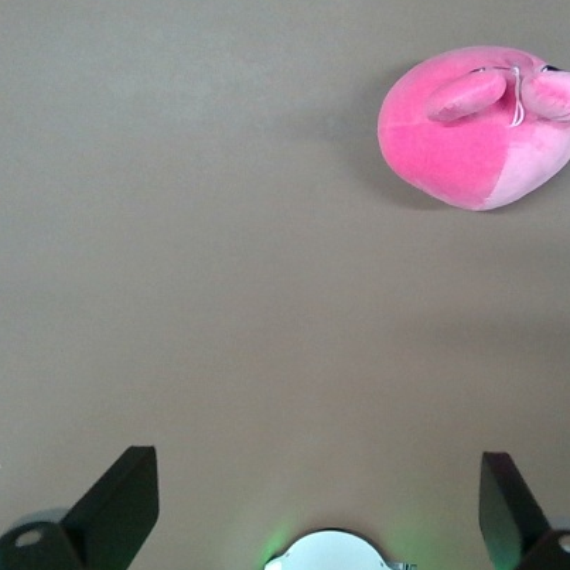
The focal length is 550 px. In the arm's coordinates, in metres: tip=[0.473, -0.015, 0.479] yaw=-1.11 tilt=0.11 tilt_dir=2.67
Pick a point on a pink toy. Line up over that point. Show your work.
Pink toy: at (480, 123)
Going straight down, the gripper lands at: (382, 270)
Offset right in the image ≈ 0.087 m
Offset up in the image ≈ 0.139 m
Image right, in the arm's axes = (cos(yaw), sin(yaw)) = (cos(-1.11), sin(-1.11)) = (0.445, -0.896)
Image up, in the arm's axes = (-sin(yaw), cos(yaw)) = (0.896, 0.445)
Move = offset right × image right + offset up × image up = 0.087 × (0.445, -0.896) + 0.139 × (0.896, 0.445) = (0.163, -0.016) m
New position = tip + move = (0.473, -0.015) + (0.163, -0.016) = (0.636, -0.031) m
Distance to move = √(0.163² + (-0.016)²) = 0.164 m
Lined up already (within 0.02 m)? 0.164 ≥ 0.02, so no
